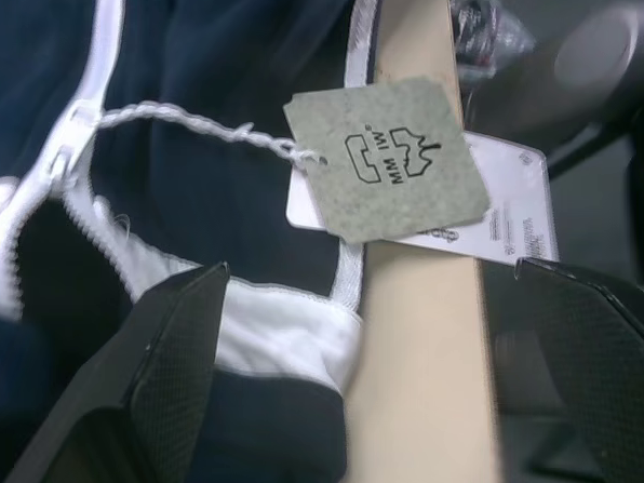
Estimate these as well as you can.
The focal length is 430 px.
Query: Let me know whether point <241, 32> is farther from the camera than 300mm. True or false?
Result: False.
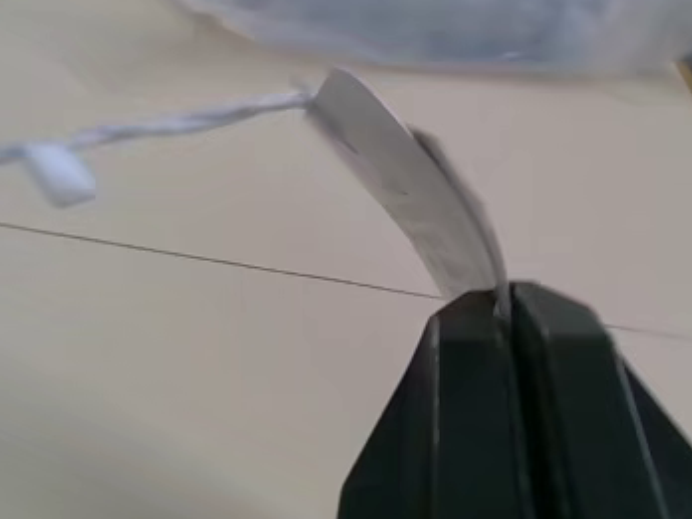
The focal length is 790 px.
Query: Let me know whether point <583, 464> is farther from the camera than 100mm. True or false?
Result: False.
